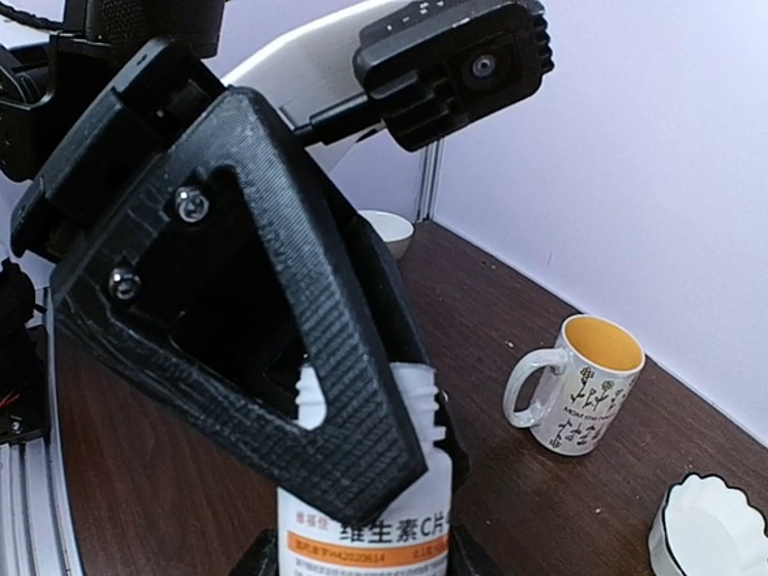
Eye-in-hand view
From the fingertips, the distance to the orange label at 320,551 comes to 29 mm.
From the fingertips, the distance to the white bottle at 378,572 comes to 28 mm.
